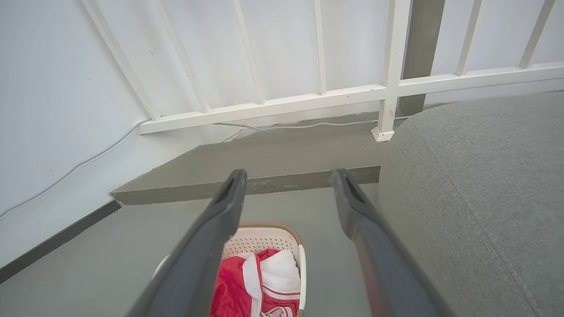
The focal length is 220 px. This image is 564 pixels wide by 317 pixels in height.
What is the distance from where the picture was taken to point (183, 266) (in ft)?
0.200

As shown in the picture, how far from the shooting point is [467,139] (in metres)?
0.295

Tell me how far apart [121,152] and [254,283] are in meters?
0.660

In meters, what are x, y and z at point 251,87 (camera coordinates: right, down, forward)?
(-0.127, -0.292, 0.906)

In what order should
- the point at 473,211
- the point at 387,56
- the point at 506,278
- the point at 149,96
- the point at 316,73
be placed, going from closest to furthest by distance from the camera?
the point at 506,278
the point at 473,211
the point at 387,56
the point at 149,96
the point at 316,73

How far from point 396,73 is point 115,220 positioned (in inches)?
41.88

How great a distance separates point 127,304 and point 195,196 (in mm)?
348

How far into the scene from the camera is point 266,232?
0.484 m

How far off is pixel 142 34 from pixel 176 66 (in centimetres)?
13.8

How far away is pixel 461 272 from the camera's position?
218 millimetres

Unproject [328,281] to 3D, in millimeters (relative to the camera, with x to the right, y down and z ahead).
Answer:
(107, 282, 485)

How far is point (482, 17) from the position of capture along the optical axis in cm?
56.6

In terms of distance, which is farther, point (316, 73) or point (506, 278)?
point (316, 73)

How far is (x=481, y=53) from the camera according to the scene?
0.619 m

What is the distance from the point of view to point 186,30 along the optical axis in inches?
29.31

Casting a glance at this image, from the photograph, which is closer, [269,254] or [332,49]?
[269,254]

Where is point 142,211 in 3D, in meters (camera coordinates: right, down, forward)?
(-0.515, 0.201, 0.781)

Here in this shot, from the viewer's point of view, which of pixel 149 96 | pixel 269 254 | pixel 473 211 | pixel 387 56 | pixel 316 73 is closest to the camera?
pixel 473 211

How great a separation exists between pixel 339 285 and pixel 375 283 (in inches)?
19.39

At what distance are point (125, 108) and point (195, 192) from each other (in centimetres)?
37.0

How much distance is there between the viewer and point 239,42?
2.632 ft

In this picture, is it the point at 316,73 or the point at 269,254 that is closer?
the point at 269,254

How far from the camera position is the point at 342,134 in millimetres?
812
